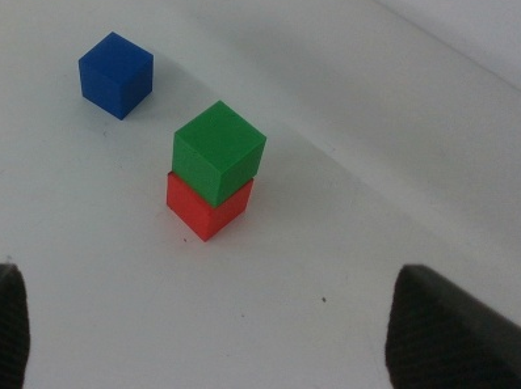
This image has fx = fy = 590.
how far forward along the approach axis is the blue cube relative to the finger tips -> 43.1cm
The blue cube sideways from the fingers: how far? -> 6.3cm to the left
